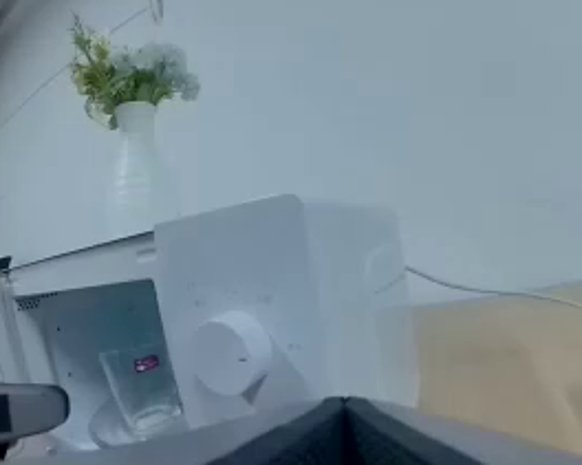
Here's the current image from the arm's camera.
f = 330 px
Let me know the depth of the spot at pixel 516,148.
A) 0.778 meters
B) 1.486 meters
Answer: A
What's the distance from my viewpoint to the spot at pixel 367,62?
A) 0.953 meters
B) 0.348 meters
C) 0.576 meters
D) 0.210 meters
Answer: A
Looking at this photo, what's the depth of the spot at pixel 322,212?
A) 0.047 meters
B) 0.165 meters
C) 0.025 meters
D) 0.088 meters
Answer: B
What depth does the camera see the spot at pixel 333,236 at?
A) 0.054 meters
B) 0.175 meters
C) 0.030 meters
D) 0.098 meters
Answer: B
